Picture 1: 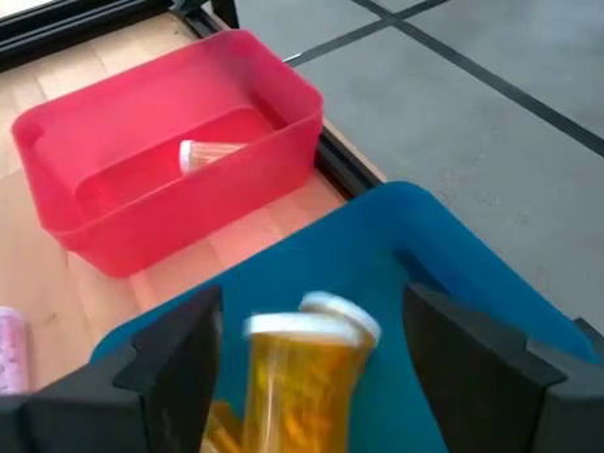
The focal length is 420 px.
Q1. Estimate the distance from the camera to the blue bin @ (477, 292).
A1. 213 mm

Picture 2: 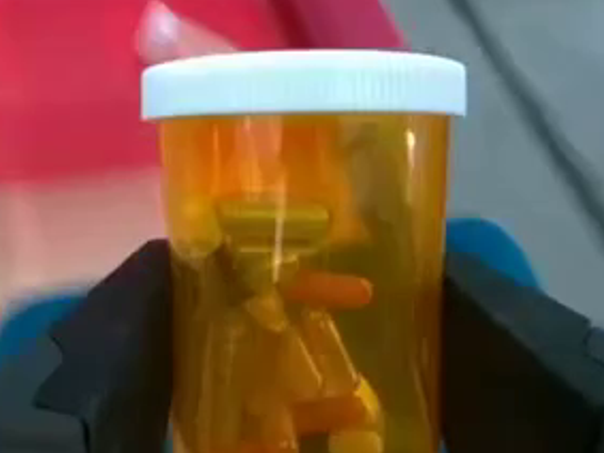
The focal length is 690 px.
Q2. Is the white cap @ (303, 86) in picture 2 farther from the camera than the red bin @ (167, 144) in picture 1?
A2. nope

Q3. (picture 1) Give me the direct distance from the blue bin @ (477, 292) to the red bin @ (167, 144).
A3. 265 mm

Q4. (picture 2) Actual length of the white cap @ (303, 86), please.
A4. 41 mm

